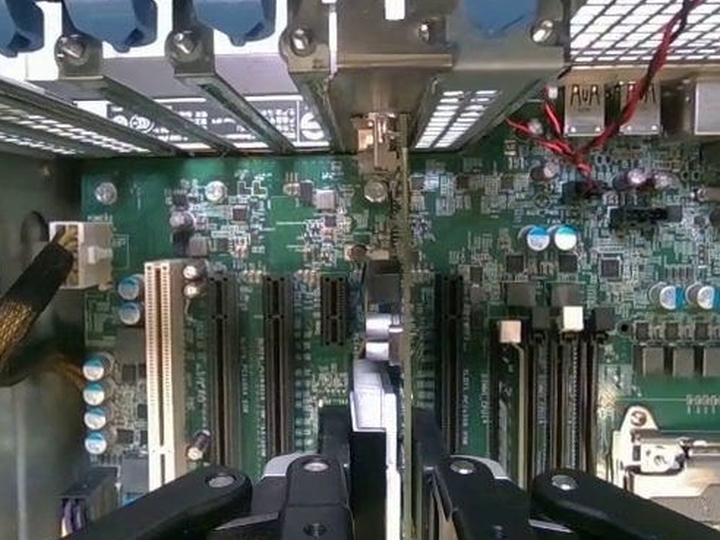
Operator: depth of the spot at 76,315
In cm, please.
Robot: 20.7
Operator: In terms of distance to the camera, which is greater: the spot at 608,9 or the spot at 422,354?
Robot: spot at 422,354
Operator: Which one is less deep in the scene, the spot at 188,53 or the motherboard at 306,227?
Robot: spot at 188,53
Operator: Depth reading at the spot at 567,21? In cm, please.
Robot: 9.7
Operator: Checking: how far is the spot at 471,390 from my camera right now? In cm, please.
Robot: 21.1
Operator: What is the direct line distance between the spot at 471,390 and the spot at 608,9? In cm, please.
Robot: 13.2
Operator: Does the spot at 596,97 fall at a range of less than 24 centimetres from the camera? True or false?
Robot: True.
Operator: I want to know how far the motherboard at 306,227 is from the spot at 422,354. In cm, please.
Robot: 6.1
